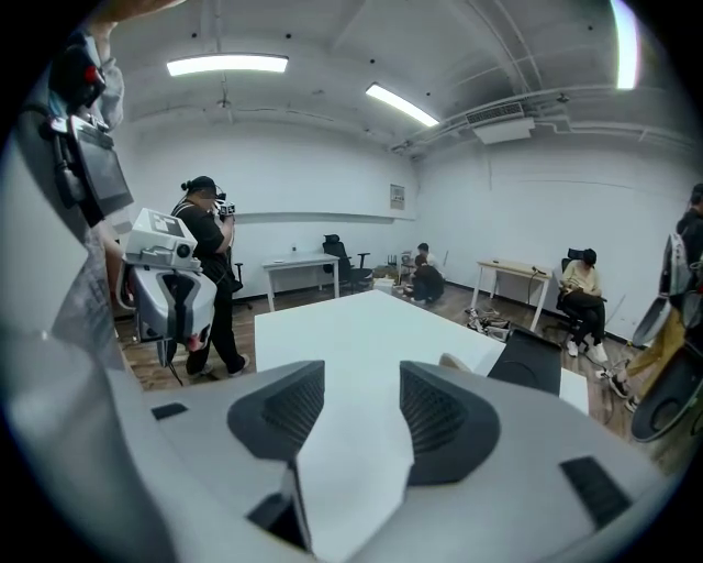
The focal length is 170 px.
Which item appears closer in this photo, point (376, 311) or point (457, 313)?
point (376, 311)

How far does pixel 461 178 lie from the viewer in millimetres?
2744

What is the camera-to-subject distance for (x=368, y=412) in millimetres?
245

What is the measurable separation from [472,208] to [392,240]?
71.87 inches

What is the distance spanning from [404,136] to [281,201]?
2.709 meters

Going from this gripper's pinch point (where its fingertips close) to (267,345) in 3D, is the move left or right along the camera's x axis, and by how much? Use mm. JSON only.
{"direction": "left", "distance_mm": 236}

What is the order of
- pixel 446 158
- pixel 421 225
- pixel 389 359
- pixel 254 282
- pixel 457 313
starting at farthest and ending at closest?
pixel 421 225 → pixel 446 158 → pixel 254 282 → pixel 457 313 → pixel 389 359

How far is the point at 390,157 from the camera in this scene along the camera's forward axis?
3.169 m

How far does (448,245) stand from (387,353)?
11.978 ft

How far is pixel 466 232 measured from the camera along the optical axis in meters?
2.930

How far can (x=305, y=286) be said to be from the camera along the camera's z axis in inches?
118.46

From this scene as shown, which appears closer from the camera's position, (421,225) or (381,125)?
(381,125)

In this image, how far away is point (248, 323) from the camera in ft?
6.210

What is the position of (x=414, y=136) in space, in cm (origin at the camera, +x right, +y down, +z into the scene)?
(111.1, -266.9, 244.5)

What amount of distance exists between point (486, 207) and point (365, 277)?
262.8 centimetres

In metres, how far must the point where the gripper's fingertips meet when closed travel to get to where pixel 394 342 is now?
0.376

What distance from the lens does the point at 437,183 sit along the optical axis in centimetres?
324.4

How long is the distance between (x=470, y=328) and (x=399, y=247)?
2.563m

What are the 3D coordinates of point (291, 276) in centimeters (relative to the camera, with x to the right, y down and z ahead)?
(-111.8, -6.1, 283.0)

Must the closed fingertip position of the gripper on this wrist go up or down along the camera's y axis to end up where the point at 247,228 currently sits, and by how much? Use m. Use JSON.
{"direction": "up", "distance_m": 0.861}

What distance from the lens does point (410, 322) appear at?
53.8 cm

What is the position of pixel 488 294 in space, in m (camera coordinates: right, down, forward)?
(2.517, 0.267, 2.657)

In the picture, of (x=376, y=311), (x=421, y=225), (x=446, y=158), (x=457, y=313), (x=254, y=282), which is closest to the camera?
(x=376, y=311)

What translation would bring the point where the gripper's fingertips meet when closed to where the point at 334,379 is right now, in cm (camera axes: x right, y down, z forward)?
(-3.6, 15.8, 21.3)

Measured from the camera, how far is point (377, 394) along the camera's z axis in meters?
0.284

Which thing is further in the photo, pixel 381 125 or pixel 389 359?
pixel 381 125

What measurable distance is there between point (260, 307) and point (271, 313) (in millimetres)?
2084
